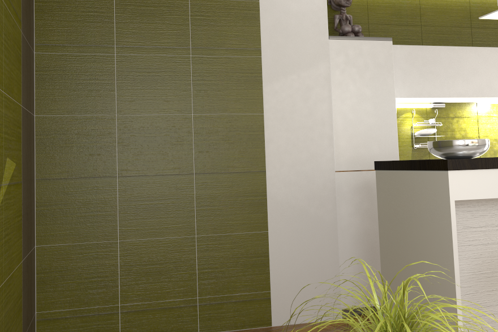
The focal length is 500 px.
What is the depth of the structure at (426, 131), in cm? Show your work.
Opposite edges: (414, 109), (414, 148)
Real size: about 34.8 cm
Size in the image = 148 - 109 = 39 px
Distance from the camera = focal length * real size / size in the image = 500 * 34.8 / 39 = 446.2 cm
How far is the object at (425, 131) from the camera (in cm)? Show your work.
Opposite edges: (413, 133), (436, 131)
Real size: about 19.6 cm
Size in the image = sqrt((436 - 413)^2 + (133 - 131)^2) = 23 px
Distance from the camera = focal length * real size / size in the image = 500 * 19.6 / 23 = 426.1 cm
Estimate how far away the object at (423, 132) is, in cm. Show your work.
Opposite edges: (413, 133), (436, 131)
Real size: about 19.6 cm
Size in the image = sqrt((436 - 413)^2 + (133 - 131)^2) = 23 px
Distance from the camera = focal length * real size / size in the image = 500 * 19.6 / 23 = 426.1 cm
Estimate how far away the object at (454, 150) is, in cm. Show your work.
Opposite edges: (427, 149), (489, 147)
Real size: about 34.2 cm
Size in the image = sqrt((489 - 427)^2 + (149 - 147)^2) = 62 px
Distance from the camera = focal length * real size / size in the image = 500 * 34.2 / 62 = 275.8 cm
